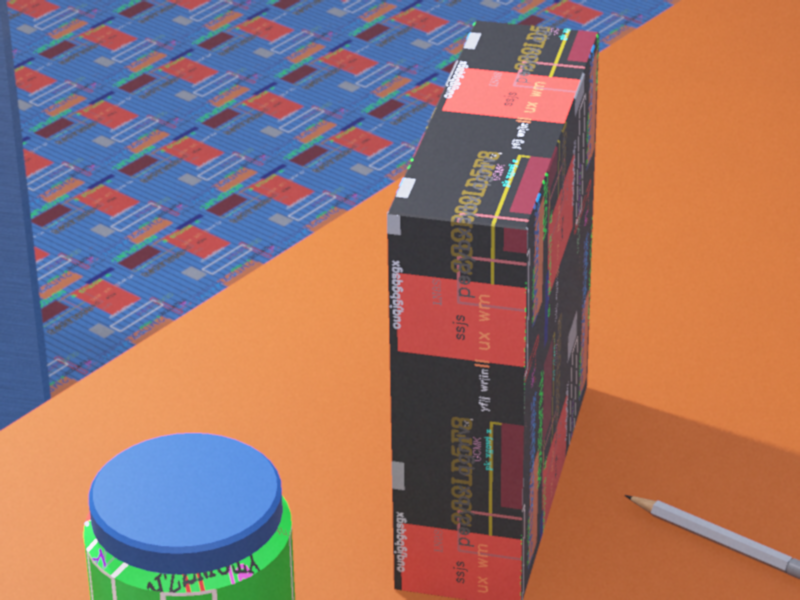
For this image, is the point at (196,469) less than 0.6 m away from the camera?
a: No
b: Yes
a

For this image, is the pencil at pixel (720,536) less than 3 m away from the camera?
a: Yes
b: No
a

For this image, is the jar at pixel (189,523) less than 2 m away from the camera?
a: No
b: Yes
b

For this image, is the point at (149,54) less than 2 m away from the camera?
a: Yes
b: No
b

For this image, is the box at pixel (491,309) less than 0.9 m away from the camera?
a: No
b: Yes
a

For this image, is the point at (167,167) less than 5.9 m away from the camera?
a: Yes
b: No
a

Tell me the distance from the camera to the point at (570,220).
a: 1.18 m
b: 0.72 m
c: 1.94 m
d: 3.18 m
a

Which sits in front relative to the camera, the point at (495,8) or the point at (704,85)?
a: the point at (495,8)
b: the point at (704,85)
b

